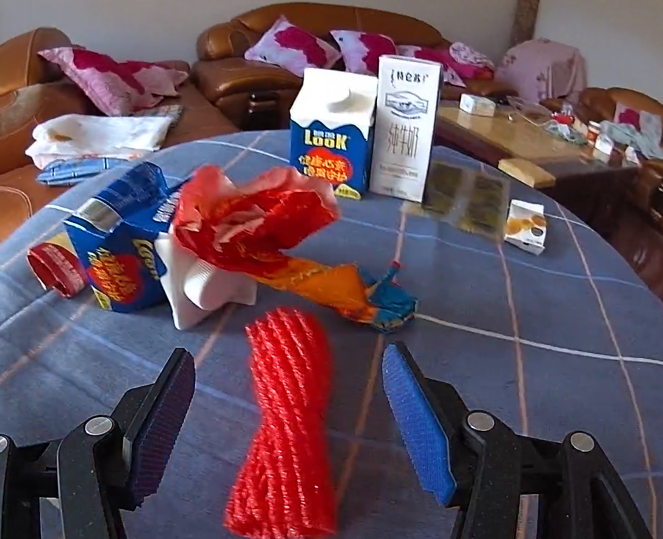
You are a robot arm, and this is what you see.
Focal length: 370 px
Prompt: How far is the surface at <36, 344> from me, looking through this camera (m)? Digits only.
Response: 0.171

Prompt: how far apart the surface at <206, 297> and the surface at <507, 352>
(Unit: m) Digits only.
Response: 0.183

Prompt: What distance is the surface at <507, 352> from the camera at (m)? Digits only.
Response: 0.216

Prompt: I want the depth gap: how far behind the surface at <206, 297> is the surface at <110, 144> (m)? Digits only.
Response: 0.675

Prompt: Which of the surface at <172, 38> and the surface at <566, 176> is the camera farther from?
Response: surface at <172, 38>

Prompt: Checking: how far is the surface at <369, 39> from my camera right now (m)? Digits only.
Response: 2.224

